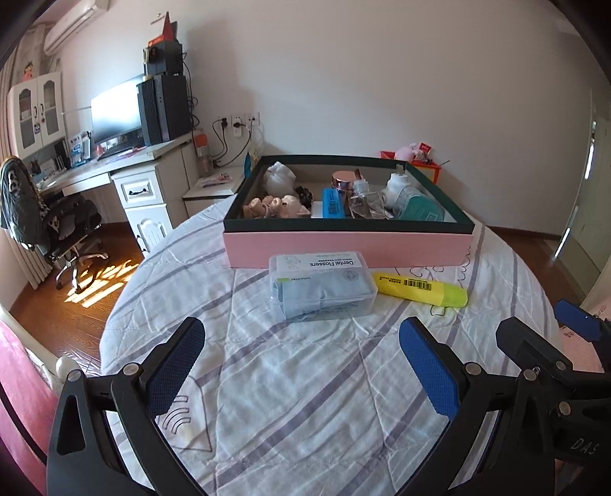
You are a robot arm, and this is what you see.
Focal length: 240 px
The surface at 492,226 is at a depth of 151 cm.
The surface at 327,372 is at a depth of 15 cm.
The surface at 223,380 is at a depth of 14 cm.
The surface at 419,422 is at a depth of 11 cm.
